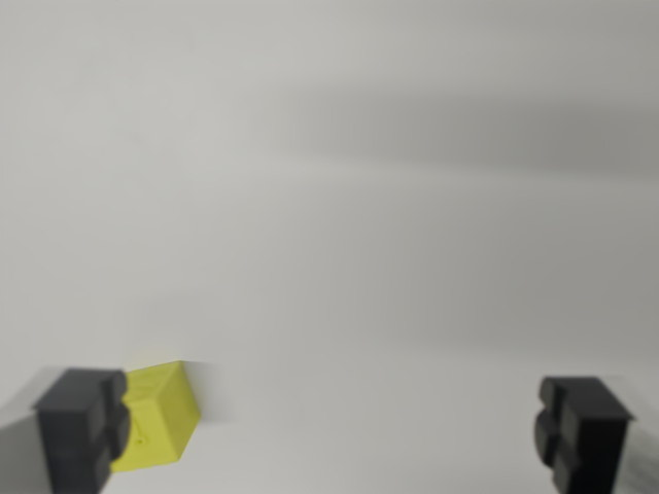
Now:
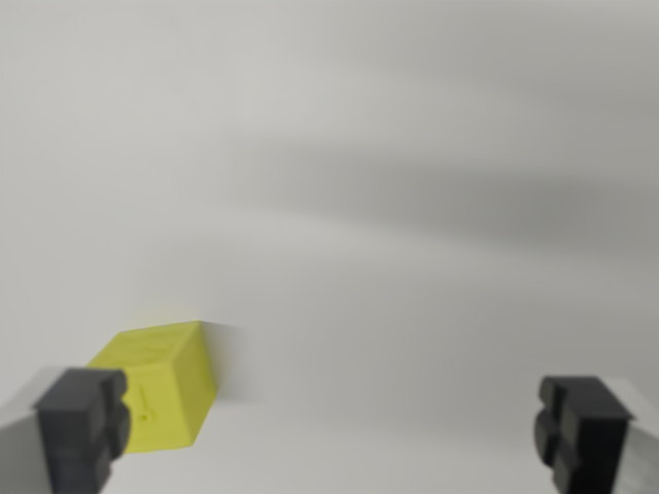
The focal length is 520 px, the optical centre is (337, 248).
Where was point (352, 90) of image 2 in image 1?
[281, 175]
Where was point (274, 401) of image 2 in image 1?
[246, 420]
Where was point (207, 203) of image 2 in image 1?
[178, 269]
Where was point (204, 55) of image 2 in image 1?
[164, 159]
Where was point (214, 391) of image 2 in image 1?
[197, 416]
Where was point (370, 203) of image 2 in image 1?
[305, 259]
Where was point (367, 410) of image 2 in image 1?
[321, 422]
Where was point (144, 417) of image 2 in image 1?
[140, 441]
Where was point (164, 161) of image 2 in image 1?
[141, 239]
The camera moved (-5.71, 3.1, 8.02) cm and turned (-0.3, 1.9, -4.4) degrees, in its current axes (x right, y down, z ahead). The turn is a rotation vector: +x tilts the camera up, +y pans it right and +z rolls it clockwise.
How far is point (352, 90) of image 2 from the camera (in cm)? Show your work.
In image 1: (281, 175)
Lens distortion: small
With the camera's turn undone = (281, 175) rotated by (0.3, -1.9, 4.4) degrees = (269, 167)
Shift in x = 269 - 352 = -83 px
Pixels from centre = 269 - 337 = -68 px
Depth = (focal length * move right - pixels from centre * move ahead) / shift = (520 * (-5.71) - (-68) * 8.02) / (-83) = (-2969.2 - (-545.36)) / (-83) = -2423.84 / (-83) = 29.2 cm
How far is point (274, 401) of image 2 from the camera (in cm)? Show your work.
In image 1: (246, 420)
Lens distortion: small
With the camera's turn undone = (246, 420) rotated by (0.3, -1.9, 4.4) degrees = (215, 410)
Shift in x = 215 - 274 = -59 px
Pixels from centre = 215 - 337 = -122 px
Depth = (focal length * move right - pixels from centre * move ahead) / shift = (520 * (-5.71) - (-122) * 8.02) / (-59) = (-2969.2 - (-978.44)) / (-59) = -1990.76 / (-59) = 33.7 cm
